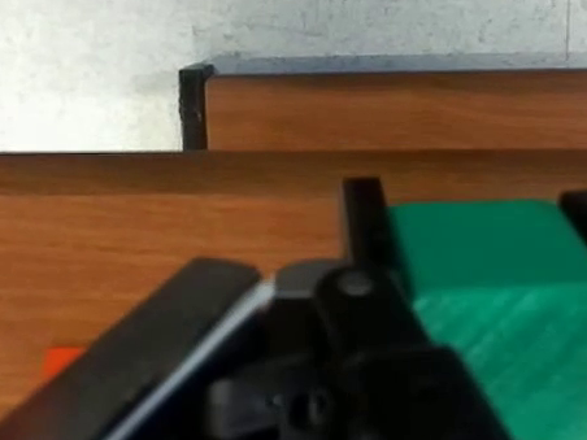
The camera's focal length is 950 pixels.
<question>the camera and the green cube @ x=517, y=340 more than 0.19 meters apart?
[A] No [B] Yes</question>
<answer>A</answer>
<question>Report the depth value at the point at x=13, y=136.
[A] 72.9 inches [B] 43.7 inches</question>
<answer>B</answer>
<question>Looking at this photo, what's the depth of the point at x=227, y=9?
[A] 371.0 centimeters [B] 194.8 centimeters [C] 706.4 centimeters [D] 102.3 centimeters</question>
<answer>D</answer>
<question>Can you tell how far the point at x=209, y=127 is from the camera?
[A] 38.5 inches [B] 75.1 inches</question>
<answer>A</answer>
